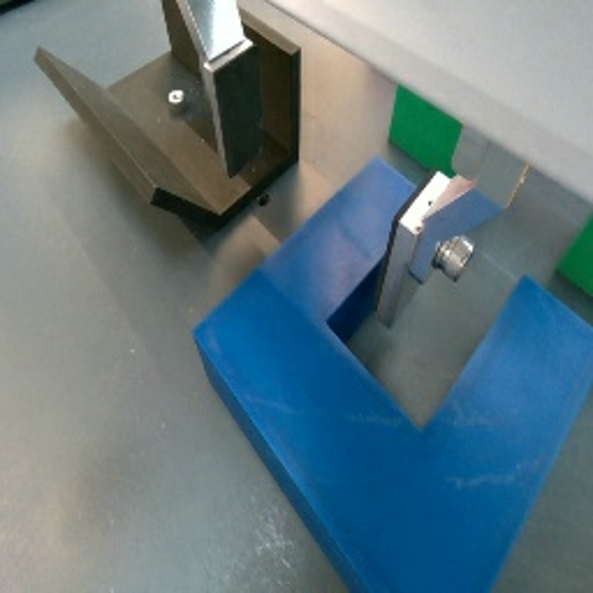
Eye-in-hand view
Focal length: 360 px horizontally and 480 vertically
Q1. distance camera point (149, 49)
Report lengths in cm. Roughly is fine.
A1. 26 centimeters

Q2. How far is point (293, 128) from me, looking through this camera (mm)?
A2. 190 millimeters

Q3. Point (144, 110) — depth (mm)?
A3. 219 millimeters

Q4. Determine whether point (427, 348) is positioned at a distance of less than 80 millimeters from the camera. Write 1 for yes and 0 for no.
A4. 0

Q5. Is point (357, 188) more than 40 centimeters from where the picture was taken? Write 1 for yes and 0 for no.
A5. 0

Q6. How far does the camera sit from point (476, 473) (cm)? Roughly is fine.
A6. 10 centimeters

